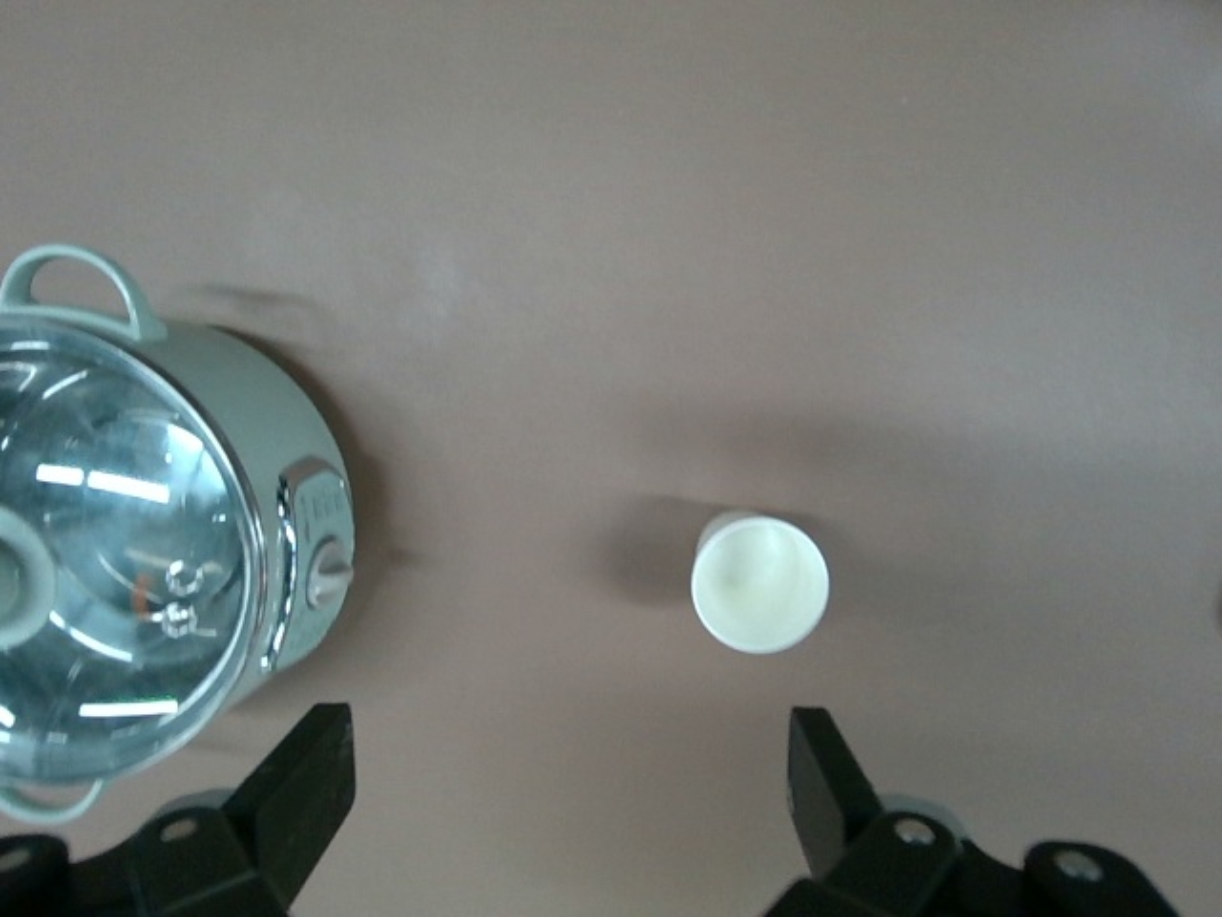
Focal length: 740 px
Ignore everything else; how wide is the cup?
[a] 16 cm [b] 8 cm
b
